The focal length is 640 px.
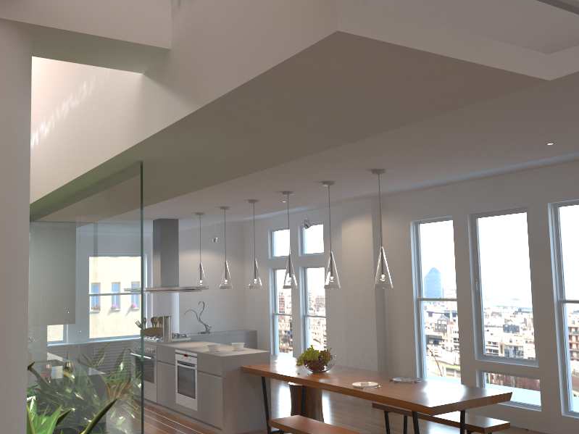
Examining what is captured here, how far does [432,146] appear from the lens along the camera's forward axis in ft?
14.6

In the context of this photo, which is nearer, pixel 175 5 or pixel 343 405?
pixel 175 5

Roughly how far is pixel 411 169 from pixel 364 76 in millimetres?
3450

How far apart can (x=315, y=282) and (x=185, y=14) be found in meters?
8.00

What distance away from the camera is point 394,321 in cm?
846

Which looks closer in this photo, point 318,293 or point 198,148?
point 198,148

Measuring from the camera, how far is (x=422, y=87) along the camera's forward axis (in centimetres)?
216

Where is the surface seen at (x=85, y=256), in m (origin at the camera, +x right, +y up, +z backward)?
(-1.32, -0.25, -4.19)

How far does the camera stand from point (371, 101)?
7.63 feet

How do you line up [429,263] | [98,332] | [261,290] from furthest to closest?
1. [261,290]
2. [429,263]
3. [98,332]

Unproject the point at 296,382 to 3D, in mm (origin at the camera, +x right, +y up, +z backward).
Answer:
(70, -1570, -6113)

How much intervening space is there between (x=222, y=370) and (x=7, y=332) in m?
4.82

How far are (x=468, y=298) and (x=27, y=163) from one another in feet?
19.6

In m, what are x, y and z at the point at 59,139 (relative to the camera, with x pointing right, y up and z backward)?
(-1.51, 0.51, -4.25)

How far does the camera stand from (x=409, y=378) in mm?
5658

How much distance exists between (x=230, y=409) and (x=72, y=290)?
3023 mm

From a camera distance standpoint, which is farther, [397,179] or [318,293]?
[318,293]

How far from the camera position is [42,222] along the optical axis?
17.5ft

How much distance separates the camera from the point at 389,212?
28.3 feet

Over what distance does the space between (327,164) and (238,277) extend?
714 centimetres

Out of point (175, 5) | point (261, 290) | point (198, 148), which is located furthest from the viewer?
point (261, 290)

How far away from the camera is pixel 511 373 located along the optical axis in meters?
6.86

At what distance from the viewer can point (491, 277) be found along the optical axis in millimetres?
7217
